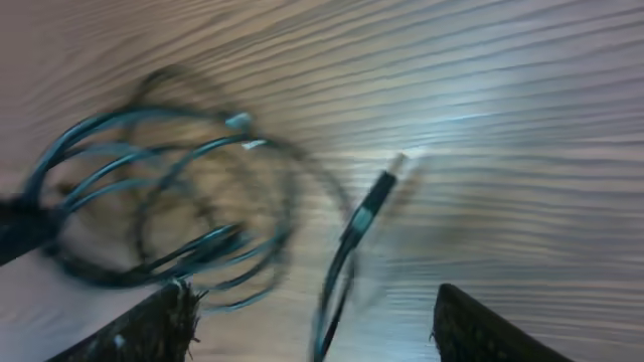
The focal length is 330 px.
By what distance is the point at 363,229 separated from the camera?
232 mm

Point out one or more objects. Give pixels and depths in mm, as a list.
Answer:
- flat plug (374, 197): 228 mm

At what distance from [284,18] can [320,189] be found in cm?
13.2

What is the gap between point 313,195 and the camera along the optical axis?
244mm

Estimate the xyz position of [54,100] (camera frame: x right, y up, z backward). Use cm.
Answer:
(-28.3, 8.5, -34.6)

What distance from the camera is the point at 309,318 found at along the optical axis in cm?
25.1

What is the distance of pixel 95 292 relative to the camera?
1.110 feet

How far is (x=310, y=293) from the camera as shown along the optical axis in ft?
0.819

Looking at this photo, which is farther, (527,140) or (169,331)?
(527,140)

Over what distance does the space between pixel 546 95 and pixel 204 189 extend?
0.255 meters

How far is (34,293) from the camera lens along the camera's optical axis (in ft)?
1.232

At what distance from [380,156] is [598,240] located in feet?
0.437

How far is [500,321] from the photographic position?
2.75 inches

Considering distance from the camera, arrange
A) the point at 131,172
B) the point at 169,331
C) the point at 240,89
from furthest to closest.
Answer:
the point at 131,172 > the point at 240,89 > the point at 169,331

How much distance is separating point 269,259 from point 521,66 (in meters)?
0.218

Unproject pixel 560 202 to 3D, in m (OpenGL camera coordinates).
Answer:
(0.141, -0.014, -0.189)

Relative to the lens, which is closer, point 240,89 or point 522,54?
point 522,54

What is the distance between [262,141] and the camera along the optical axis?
0.258 metres
